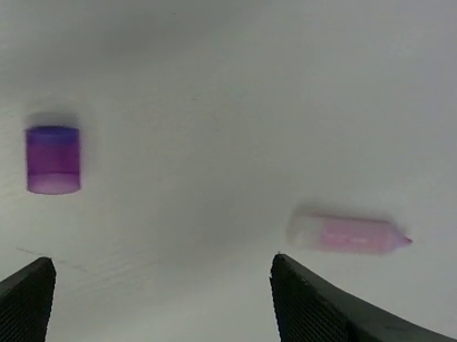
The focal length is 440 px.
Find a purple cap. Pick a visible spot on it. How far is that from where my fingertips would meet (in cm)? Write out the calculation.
Where the fingertips would meet: pixel (160, 264), depth ≈ 14.9 cm
Purple cap: pixel (52, 146), depth ≈ 20.8 cm
Forward = object depth - fingertip depth = 20.8 - 14.9 = 5.9 cm
Right of the fingertips ≈ -5.2 cm
Down from the fingertips ≈ -4.9 cm
Distance = √(forward² + right² + down²) = √(5.9² + (-5.2)² + (-4.9)²) = 9.3 cm
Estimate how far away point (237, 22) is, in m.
0.21
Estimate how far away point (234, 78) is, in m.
0.23
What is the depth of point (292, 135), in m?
0.25
